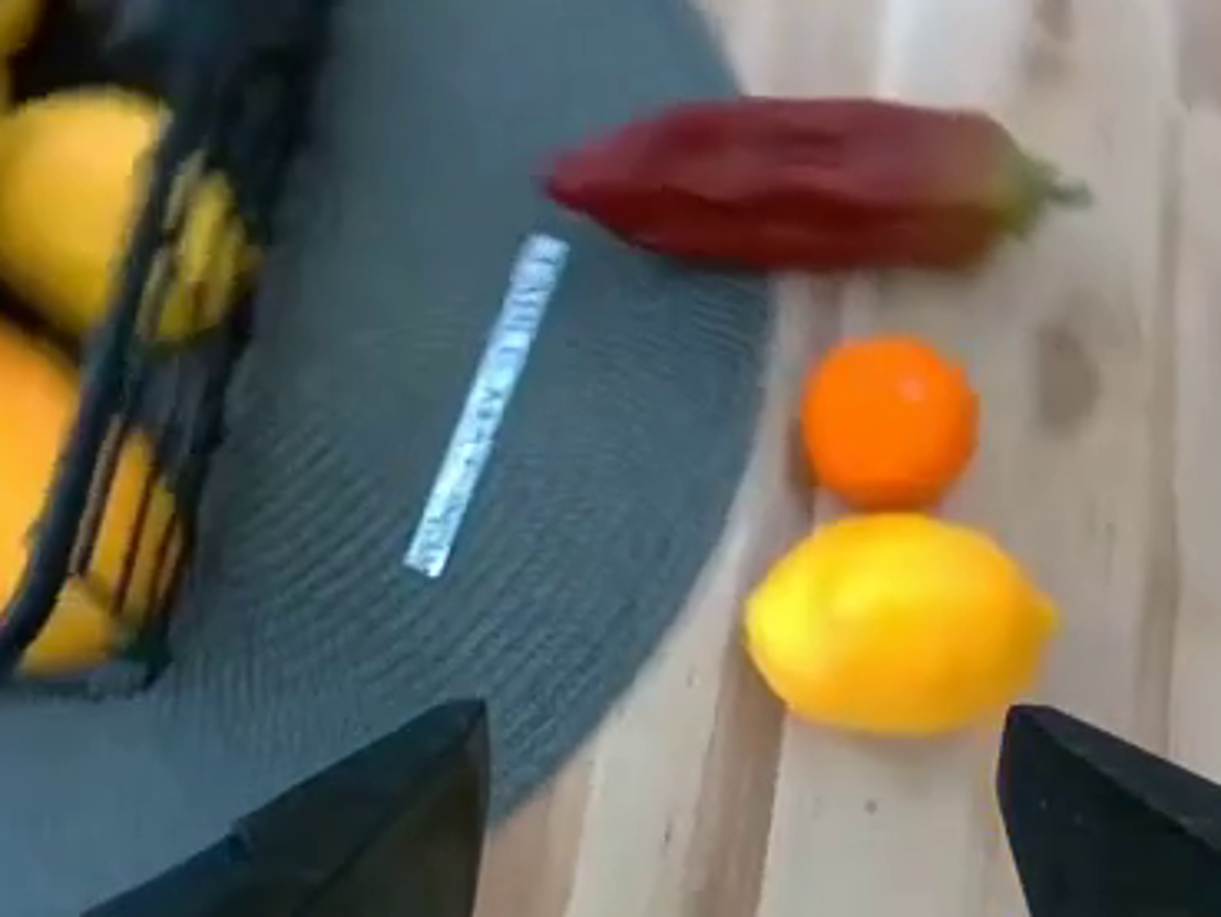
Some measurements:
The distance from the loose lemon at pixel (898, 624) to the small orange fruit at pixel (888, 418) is six centimetres.
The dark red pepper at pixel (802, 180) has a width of four centimetres.
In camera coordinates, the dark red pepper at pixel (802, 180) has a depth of twenty-six centimetres.
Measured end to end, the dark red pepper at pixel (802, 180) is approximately fourteen centimetres.
